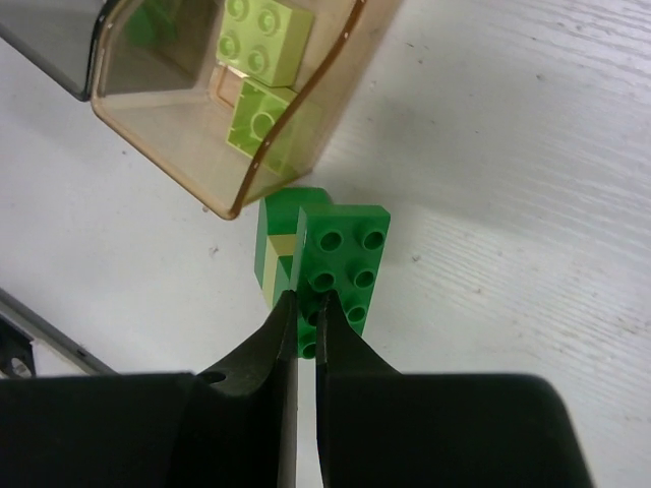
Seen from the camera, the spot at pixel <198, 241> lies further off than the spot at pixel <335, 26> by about 8.4 cm.
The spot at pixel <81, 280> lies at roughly 32.9 cm from the camera.
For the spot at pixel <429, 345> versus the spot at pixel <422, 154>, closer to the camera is the spot at pixel <422, 154>.
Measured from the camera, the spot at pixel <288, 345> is 9.6 cm away.
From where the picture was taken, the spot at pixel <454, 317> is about 19.7 cm away.
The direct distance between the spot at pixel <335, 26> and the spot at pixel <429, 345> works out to 15.8 cm.
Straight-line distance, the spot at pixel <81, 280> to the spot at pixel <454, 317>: 29.6 cm.
